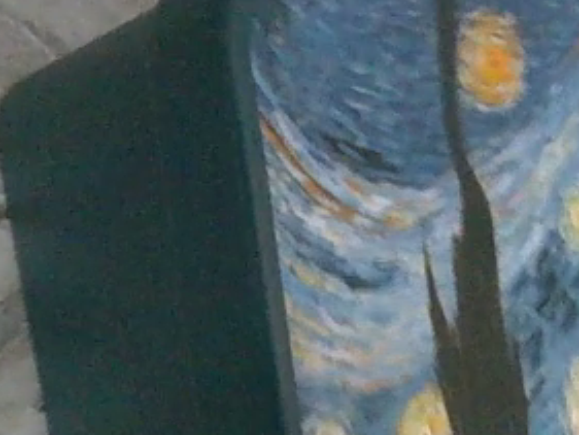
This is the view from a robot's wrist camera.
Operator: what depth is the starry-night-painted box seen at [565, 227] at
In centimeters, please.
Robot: 11.6
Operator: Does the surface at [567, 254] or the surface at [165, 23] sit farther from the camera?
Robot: surface at [567, 254]
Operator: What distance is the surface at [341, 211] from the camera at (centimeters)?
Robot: 8.9
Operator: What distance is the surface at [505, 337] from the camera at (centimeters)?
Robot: 10.7
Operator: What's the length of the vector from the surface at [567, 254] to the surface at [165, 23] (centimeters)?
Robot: 6.3
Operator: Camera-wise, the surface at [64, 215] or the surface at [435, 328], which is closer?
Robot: surface at [435, 328]
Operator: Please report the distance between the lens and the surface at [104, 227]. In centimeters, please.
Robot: 10.9
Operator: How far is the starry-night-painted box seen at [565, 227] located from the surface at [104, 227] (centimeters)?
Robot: 6.3
